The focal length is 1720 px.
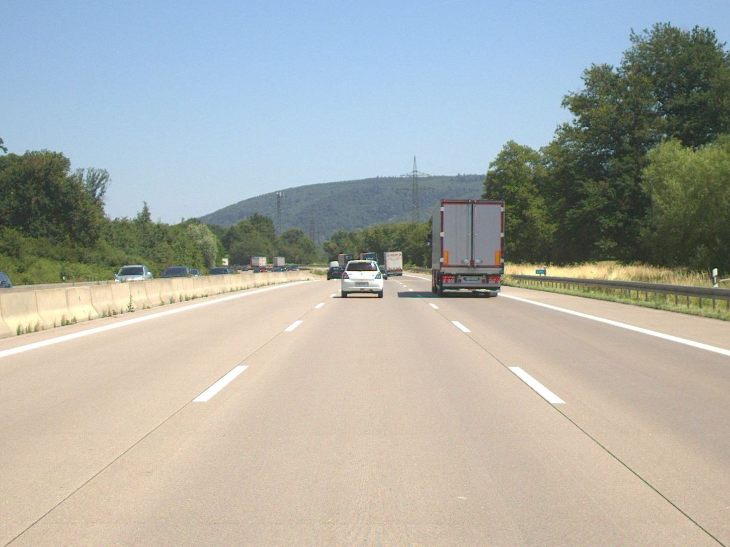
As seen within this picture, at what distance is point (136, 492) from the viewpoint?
1116 cm

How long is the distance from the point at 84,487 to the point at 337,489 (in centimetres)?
166

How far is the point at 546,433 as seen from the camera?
48.8 feet

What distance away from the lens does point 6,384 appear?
20360mm

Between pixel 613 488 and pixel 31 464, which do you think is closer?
pixel 613 488

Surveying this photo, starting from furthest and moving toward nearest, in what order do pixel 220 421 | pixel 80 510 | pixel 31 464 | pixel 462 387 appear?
pixel 462 387 → pixel 220 421 → pixel 31 464 → pixel 80 510

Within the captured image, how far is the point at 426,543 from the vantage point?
9.09 metres

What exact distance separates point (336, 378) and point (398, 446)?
302 inches

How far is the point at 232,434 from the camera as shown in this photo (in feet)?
48.1

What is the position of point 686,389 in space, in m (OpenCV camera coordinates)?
(3.71, 1.33, 19.84)

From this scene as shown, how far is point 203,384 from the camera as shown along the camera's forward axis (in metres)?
20.6

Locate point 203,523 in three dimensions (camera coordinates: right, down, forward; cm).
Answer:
(-93, 143, 993)

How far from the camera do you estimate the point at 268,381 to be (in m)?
20.6

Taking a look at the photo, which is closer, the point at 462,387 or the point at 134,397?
the point at 134,397

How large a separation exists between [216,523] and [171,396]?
28.6 feet

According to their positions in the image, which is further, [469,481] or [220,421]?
[220,421]

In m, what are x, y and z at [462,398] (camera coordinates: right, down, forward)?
(1.05, 1.34, 18.55)

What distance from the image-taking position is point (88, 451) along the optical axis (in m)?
13.4

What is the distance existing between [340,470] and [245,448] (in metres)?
1.46

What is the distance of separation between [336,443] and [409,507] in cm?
360

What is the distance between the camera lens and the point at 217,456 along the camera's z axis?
1310cm

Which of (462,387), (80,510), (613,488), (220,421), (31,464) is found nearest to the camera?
(80,510)

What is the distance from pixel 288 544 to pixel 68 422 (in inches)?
280
